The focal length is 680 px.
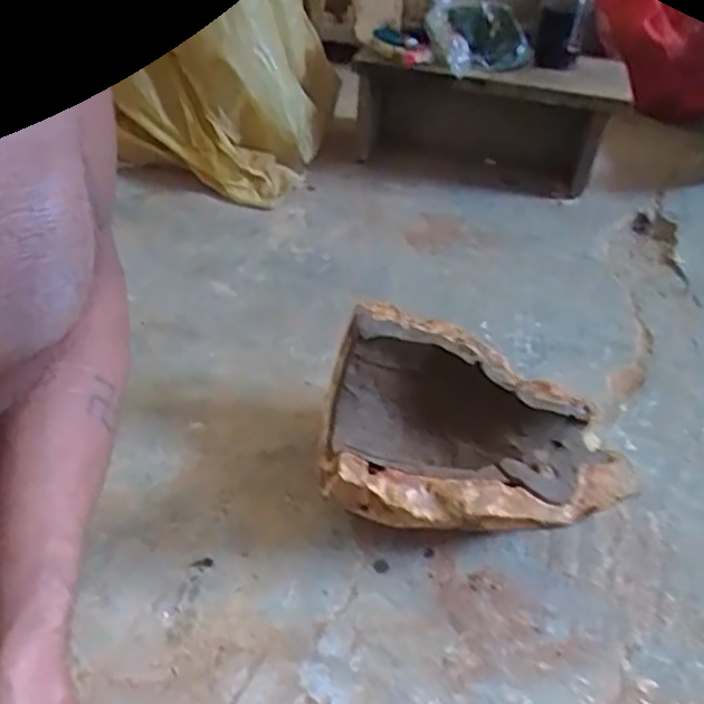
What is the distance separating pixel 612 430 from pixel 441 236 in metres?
0.355

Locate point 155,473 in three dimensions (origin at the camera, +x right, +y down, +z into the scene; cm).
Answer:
(-16.2, 10.0, 55.9)

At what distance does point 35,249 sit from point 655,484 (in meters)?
0.540

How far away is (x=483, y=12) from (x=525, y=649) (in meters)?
0.836

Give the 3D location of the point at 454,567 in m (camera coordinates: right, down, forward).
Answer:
(0.076, 0.161, 0.505)

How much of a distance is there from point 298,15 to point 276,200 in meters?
0.277

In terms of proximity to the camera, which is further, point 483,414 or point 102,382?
point 483,414

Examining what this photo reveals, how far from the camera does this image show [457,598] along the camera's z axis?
0.488 meters

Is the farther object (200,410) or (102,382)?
(200,410)

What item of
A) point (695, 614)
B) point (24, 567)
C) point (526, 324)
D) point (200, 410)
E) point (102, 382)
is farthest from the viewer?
point (526, 324)

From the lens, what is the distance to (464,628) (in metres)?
0.470

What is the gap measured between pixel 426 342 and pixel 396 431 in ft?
0.258

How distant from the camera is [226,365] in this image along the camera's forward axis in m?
0.686

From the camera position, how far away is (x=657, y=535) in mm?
538

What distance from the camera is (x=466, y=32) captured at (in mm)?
945

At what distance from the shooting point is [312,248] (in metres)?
0.830

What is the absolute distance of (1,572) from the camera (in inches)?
10.96

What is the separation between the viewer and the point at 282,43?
93.2 cm

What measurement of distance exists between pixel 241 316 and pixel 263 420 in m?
0.162

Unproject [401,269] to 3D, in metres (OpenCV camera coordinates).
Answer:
(0.059, -0.097, 0.800)

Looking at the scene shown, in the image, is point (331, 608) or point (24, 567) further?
point (331, 608)

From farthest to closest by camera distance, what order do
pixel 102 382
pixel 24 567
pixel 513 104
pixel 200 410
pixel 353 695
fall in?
pixel 513 104 → pixel 200 410 → pixel 353 695 → pixel 102 382 → pixel 24 567

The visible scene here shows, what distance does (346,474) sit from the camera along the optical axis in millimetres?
446
